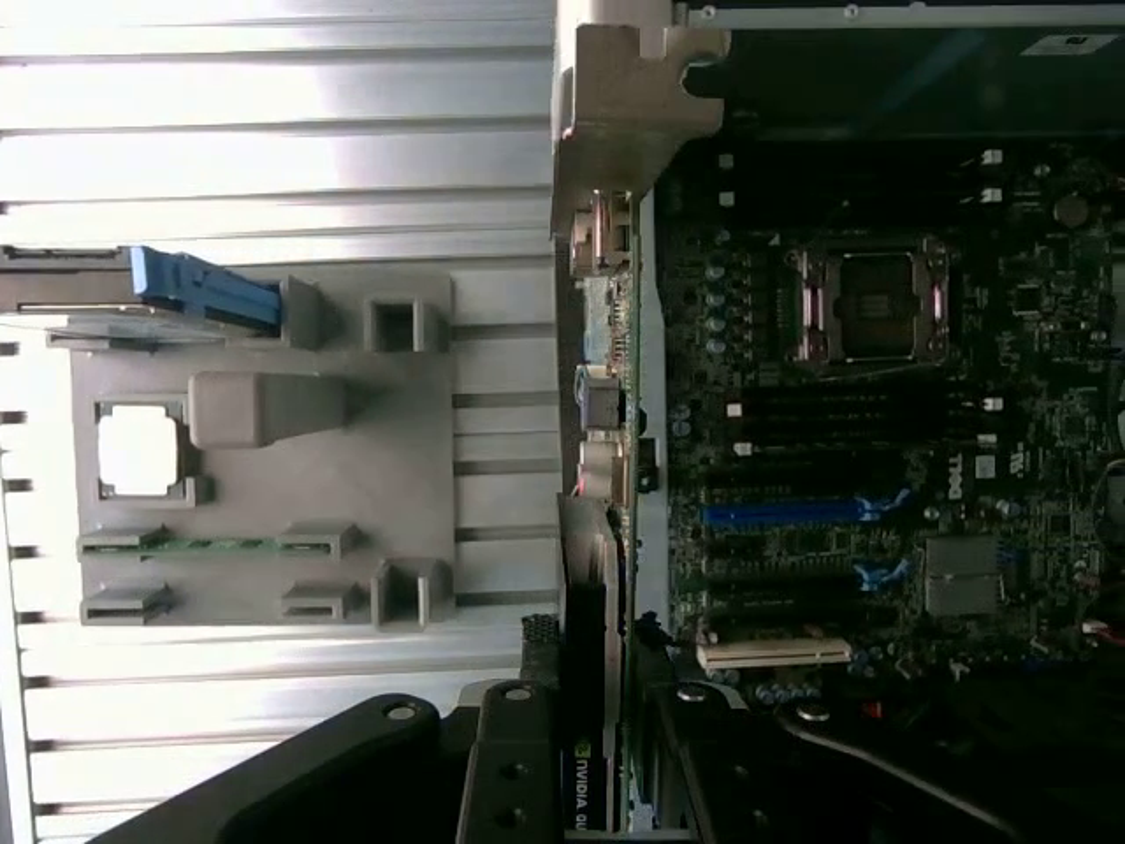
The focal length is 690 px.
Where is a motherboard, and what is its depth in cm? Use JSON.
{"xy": [897, 370], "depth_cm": 39.2}
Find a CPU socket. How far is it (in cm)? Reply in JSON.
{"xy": [872, 291], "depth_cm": 38.8}
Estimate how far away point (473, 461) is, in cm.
41.1
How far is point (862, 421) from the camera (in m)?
0.394
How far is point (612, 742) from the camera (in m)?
0.130
